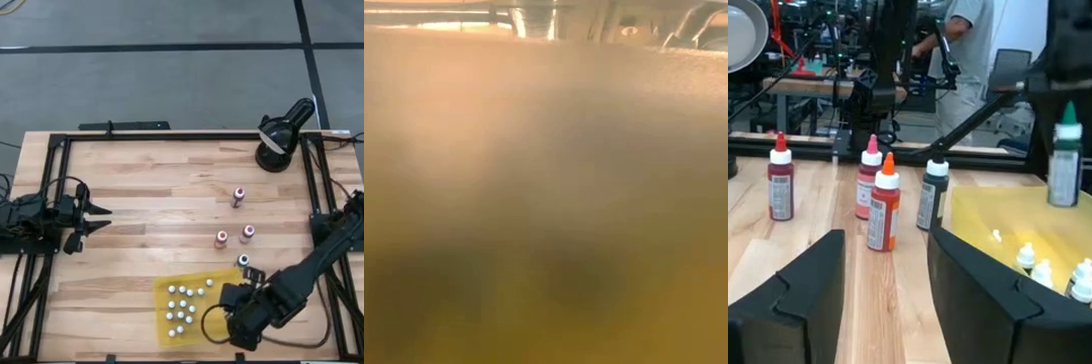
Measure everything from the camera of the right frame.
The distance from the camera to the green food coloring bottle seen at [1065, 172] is 456mm.
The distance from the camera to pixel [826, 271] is 76mm.
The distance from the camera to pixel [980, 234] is 411mm.
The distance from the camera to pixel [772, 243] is 429mm.
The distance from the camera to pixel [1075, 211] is 534mm.
